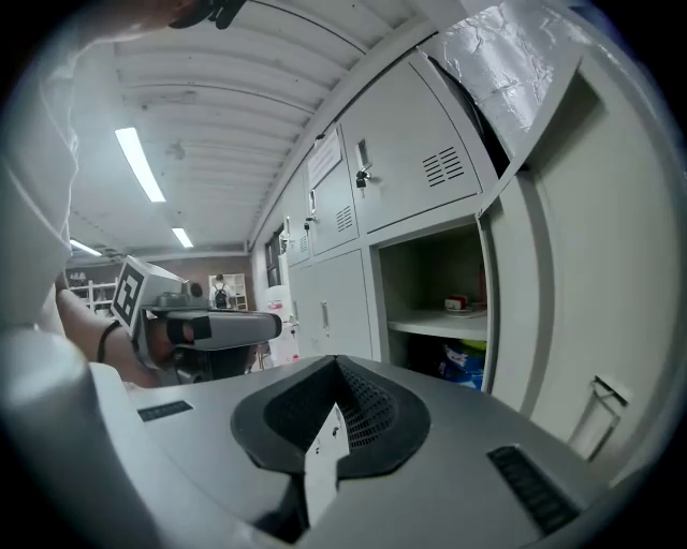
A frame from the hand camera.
From the point at (368, 188), how far is the blue packet seen at (466, 366)? Use a full sentence. Between the point at (368, 188) and the blue packet seen at (466, 366), the distance is 0.571 m.
Depth check: which is nearer the camera, the blue packet seen at (466, 366) or the point at (462, 264)? Use a full sentence. Comparing how far the blue packet seen at (466, 366) and the point at (462, 264) are from the camera, the nearer is the blue packet seen at (466, 366).
How much more remote from the camera is the point at (203, 193) than the point at (491, 287)? Use a full sentence. The difference in camera distance, the point at (203, 193) minus the point at (491, 287), is 1.701 m.
Along the viewing direction, how far away is the point at (378, 208)? Use a full sentence. In camera coordinates, the point at (378, 208) has a depth of 0.369 m.
Give me the range from the camera to the point at (396, 386). Use a full sentence. Relative to the camera, the point at (396, 386) sits at a depth of 0.069 m.
What distance is the point at (368, 188) from the camera at? Use a full sentence. The camera sees the point at (368, 188) at a depth of 0.386 m.
How far does the camera sit from the point at (369, 344)? Use a full sentence. In camera coordinates, the point at (369, 344) has a depth of 0.423 m.
